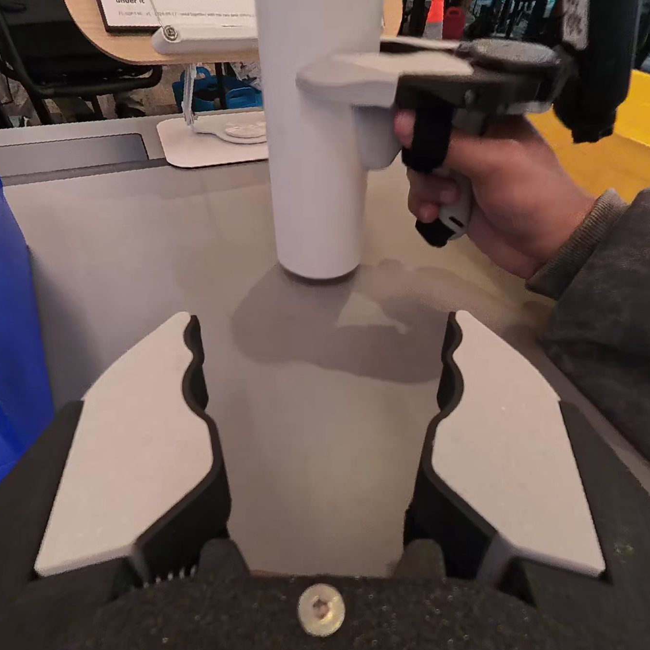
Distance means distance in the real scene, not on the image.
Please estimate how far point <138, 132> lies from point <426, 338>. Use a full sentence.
The straight-line distance between point <138, 132> and point <426, 338> is 0.497 m.
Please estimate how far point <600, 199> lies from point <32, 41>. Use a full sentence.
The straight-line distance between point <600, 199> and point <32, 41> is 1.787 m.
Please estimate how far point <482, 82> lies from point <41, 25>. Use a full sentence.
The straight-line distance between point <482, 82> and point <41, 25> is 1.730 m.
